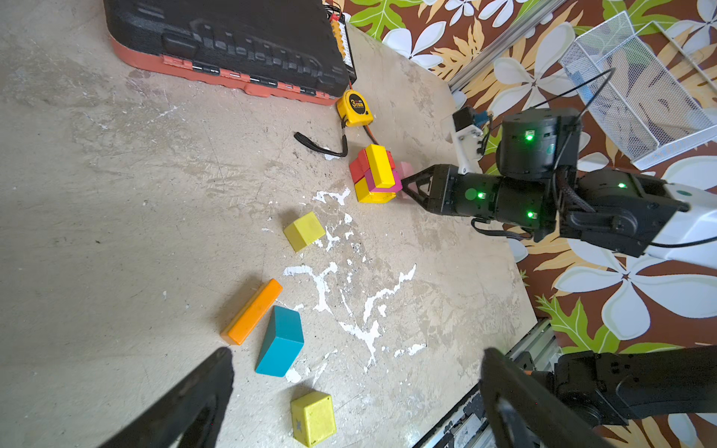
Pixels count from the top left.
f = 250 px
**Picture-wise, does getting the yellow cube near <314, 418> to the orange bar require moving it down or up?**
Up.

**Which way must the teal block near <280, 341> move, left or right in the image, to line up with the gripper?**
Right.

**Is the gripper to the left or right of the orange bar in the image?**
Right.

**Determine whether the yellow cube near <314, 418> is down or up from the teal block near <280, 341> in the image.**
Down.

**which direction does the yellow cube near <314, 418> need to go to line up with the gripper, right or left as seen in the picture?**
Right.

